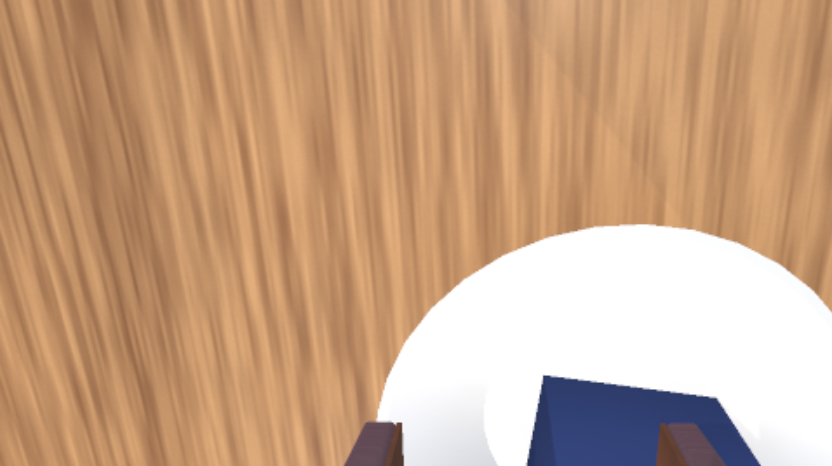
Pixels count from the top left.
Looking at the image, how far left or right of the fingertips is the plate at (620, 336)? Measure in cm. No need to be exact. Return JSON. Positive means right. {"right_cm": 3}
my fingertips and the point at (630, 292): how far apart? Measure in cm. No need to be exact. Return JSON. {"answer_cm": 6}
Give the lateral move that would center the gripper on the point at (620, 406). Measure in cm. No need to be exact. Return JSON. Positive means right. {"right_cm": 3}
how far do the fingers have to go forward to get to the plate
Measure in cm. No need to be exact. Return JSON. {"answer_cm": 5}
